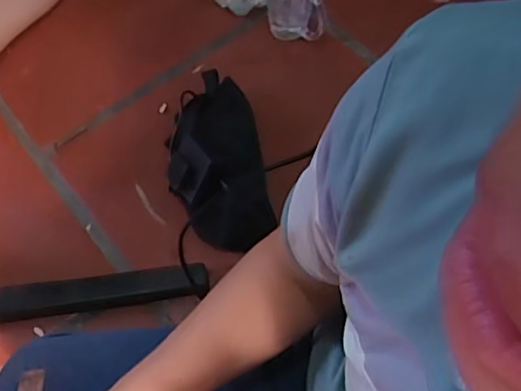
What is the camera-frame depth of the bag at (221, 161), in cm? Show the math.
Edge pixels: (203, 72), (241, 252)
Actual size across the line of sight ≈ 25.8 cm
Size in the image = √((241 − 203)² + (252 − 72)²) = 184 px
Focal length ≈ 590 px
Depth = focal length × actual size / size in the image = 590 × 25.8 / 184 = 82.7 cm
